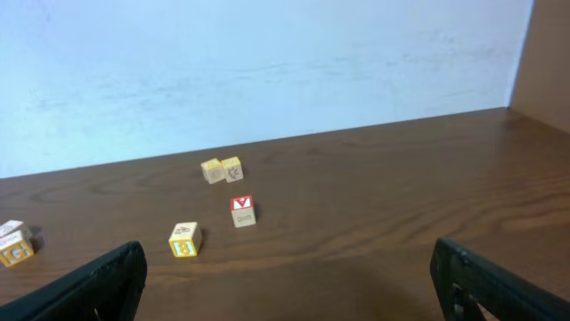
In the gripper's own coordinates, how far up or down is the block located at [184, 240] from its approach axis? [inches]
Down 6.5 in
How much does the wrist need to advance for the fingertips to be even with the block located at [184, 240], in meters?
~0.208 m
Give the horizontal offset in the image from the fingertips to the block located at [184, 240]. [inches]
Left 4.8 in
